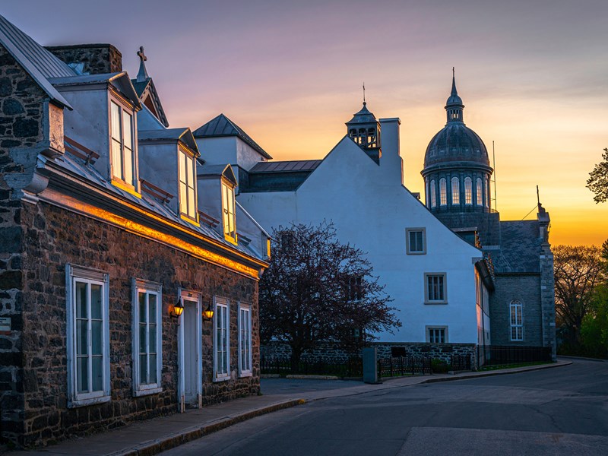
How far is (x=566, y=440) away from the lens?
13727 millimetres

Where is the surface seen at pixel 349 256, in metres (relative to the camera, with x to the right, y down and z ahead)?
(2.30, 1.43, 42.72)

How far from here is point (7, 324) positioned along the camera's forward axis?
1121 cm

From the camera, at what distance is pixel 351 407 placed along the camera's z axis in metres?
20.4

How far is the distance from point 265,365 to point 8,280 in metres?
29.2

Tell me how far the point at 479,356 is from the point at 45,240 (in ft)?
133

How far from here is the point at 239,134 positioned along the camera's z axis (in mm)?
51844

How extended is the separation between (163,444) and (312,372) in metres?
25.2

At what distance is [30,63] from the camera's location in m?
12.5

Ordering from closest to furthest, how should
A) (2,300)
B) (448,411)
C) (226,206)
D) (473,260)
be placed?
(2,300) < (448,411) < (226,206) < (473,260)

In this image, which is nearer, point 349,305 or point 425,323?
point 349,305

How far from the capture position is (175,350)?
1767cm

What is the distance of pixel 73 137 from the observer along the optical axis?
47.5ft

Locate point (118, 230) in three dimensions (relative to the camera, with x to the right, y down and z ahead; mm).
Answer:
(-3168, 45, 14531)

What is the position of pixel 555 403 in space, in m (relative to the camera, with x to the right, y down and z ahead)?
(6.38, 4.47, 21.64)

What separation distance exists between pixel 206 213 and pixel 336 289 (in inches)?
661

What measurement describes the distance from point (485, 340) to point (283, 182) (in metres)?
18.5

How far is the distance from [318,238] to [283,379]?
37.0 ft

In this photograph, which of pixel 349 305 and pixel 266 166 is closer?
pixel 349 305

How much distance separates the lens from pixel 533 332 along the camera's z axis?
68.5 metres

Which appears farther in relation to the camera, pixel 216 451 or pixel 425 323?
pixel 425 323

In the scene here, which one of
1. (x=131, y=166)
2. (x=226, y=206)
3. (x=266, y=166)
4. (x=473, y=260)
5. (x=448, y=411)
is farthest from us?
(x=266, y=166)

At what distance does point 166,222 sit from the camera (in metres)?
16.2
